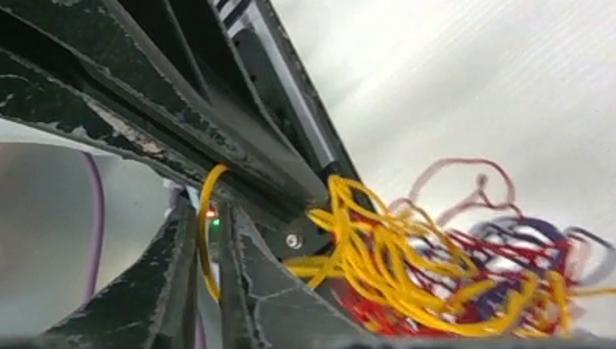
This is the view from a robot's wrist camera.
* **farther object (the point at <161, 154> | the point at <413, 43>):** The point at <413, 43>.
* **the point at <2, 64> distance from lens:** 5 inches.
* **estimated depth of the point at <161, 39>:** 7 inches.
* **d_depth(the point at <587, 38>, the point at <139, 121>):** 9 inches.
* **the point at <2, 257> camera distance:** 28 inches.
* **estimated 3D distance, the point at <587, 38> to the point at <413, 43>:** 4 inches.
